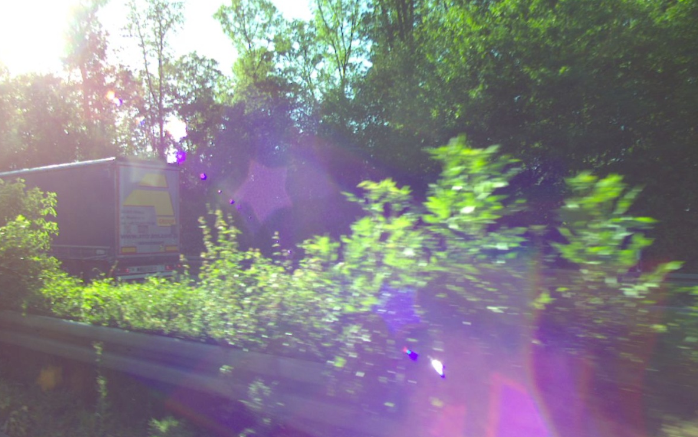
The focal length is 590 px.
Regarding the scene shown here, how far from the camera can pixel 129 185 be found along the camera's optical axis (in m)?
16.1

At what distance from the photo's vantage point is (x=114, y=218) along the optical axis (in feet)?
54.3

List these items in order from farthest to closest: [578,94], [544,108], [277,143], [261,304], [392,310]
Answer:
[277,143] → [544,108] → [578,94] → [261,304] → [392,310]

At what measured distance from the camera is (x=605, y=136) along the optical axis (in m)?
16.8

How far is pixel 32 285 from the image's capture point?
5.67 meters

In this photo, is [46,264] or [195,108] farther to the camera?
[195,108]

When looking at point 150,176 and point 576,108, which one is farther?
point 576,108

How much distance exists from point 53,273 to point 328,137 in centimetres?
1815

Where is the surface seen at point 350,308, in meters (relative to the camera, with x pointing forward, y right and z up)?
(14.43, -0.01, -2.12)

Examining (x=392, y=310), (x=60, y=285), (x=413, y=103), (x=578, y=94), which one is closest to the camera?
(x=60, y=285)

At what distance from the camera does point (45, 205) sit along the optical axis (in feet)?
32.1

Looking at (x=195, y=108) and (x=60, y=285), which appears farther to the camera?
(x=195, y=108)

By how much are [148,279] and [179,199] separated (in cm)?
1171

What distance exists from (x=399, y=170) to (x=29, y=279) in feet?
60.5

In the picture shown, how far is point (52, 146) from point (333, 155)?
2238 centimetres

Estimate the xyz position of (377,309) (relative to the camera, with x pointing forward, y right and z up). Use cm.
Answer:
(1412, 61, -209)

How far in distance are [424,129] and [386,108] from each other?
289 centimetres

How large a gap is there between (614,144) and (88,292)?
49.3 ft

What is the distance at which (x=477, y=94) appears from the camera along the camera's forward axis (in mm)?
19514

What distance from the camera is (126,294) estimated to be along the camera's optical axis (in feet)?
22.1

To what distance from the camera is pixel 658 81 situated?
18.5m

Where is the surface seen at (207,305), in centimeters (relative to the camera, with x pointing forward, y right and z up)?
(1476, -364, -216)

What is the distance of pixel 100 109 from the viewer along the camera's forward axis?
47621 millimetres
